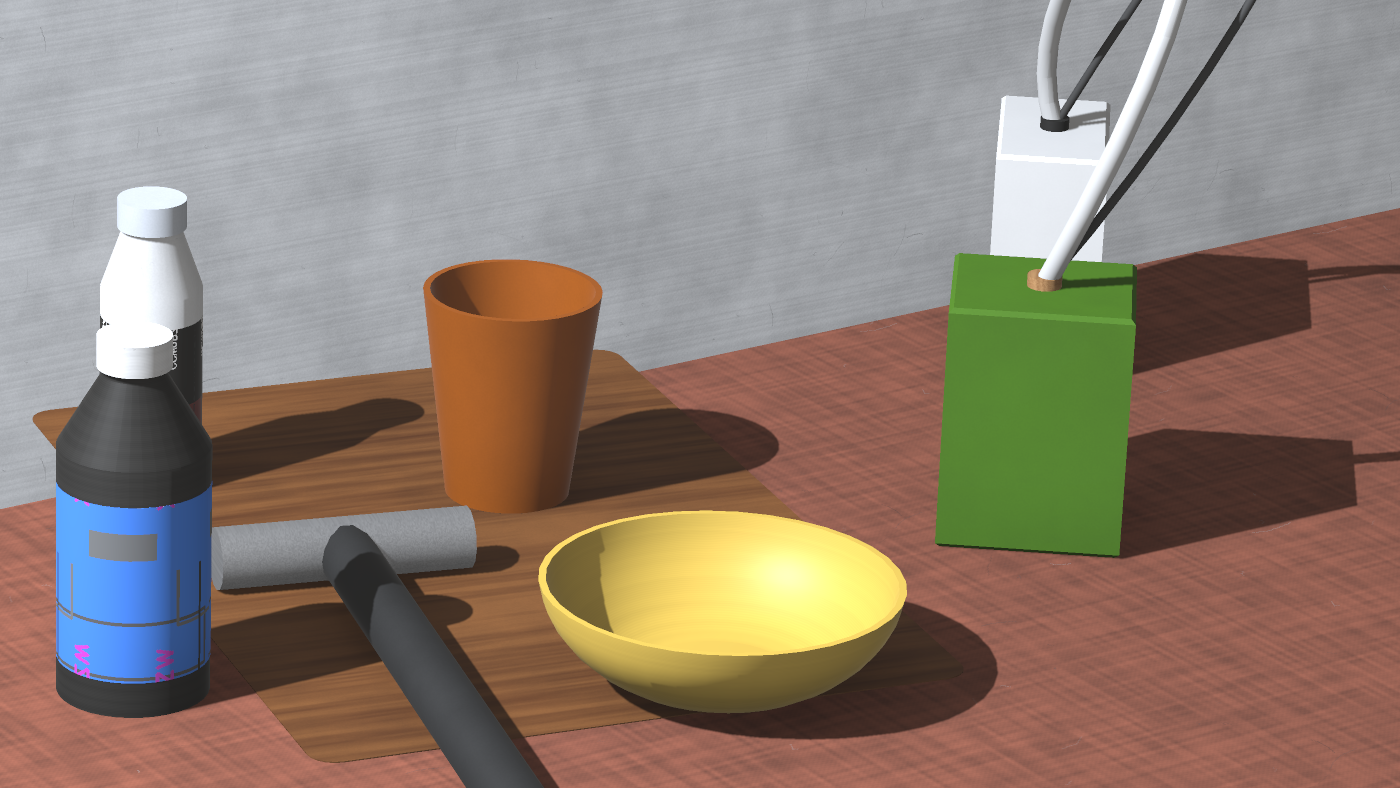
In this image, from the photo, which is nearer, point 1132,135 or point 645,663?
point 645,663

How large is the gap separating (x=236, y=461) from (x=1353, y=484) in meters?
0.500

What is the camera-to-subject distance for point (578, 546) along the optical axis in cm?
234.3

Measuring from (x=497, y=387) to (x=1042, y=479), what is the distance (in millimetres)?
238

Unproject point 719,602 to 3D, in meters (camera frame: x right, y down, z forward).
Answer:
(0.008, 0.087, 2.366)

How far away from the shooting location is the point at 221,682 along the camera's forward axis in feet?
7.547

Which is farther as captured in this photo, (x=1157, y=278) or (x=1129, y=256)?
(x=1129, y=256)

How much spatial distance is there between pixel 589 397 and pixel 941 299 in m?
0.641

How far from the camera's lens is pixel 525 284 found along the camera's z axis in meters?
2.505

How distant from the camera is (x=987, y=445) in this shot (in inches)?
96.23

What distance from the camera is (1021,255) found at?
263.4cm

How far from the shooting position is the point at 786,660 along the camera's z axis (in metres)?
2.243

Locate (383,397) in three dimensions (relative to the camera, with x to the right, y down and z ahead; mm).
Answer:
(-145, 2, 2602)

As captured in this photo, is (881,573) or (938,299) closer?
(881,573)

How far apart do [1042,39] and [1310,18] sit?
724mm

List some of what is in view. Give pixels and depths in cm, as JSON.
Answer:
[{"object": "cup", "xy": [510, 378], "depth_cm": 244.6}, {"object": "bottle", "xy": [133, 536], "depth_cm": 223.6}]

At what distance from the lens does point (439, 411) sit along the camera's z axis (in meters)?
2.478

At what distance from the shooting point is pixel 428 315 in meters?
2.462
